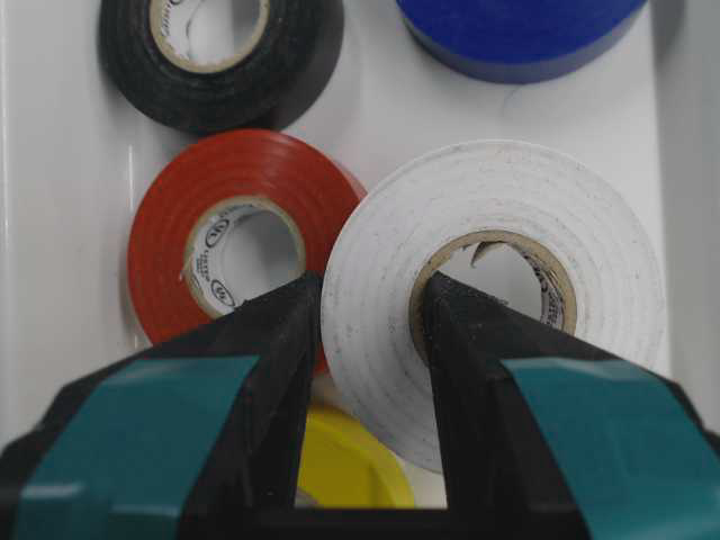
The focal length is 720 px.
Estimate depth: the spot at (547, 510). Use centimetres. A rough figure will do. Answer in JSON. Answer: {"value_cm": 7}
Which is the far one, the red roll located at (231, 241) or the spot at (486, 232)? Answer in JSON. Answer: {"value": "red roll located at (231, 241)"}
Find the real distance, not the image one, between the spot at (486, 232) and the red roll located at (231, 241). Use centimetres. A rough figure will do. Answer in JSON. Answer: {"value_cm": 10}
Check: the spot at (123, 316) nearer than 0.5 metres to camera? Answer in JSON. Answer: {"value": true}
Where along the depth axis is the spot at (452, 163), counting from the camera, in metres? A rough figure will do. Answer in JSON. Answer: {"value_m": 0.14}
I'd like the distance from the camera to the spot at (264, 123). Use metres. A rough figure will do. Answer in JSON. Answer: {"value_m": 0.20}
